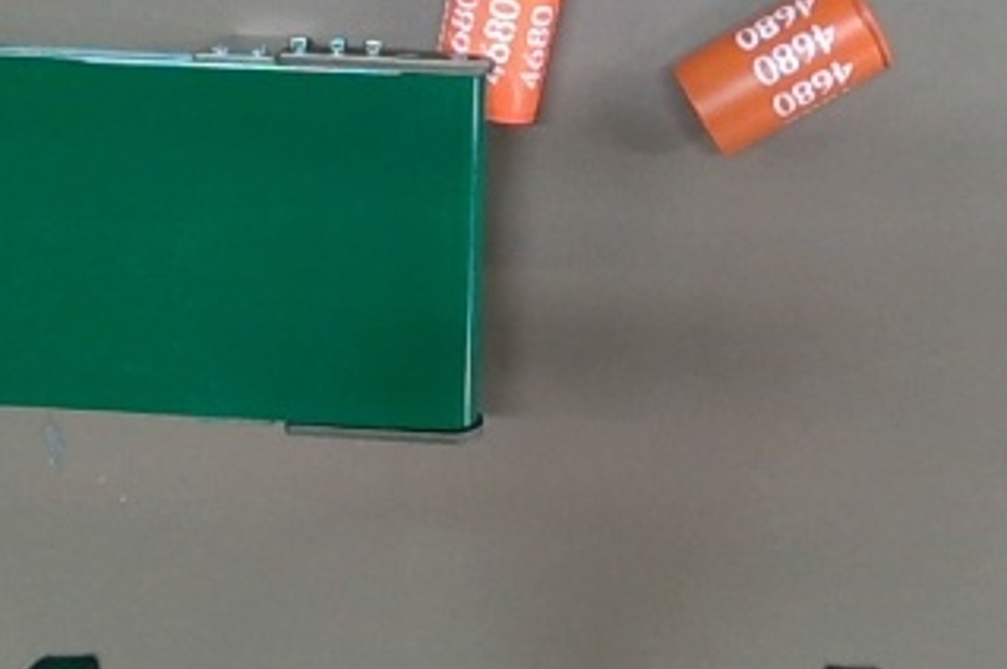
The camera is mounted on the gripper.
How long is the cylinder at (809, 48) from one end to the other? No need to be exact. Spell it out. Eight centimetres.
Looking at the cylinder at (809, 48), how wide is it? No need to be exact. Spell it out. Five centimetres.
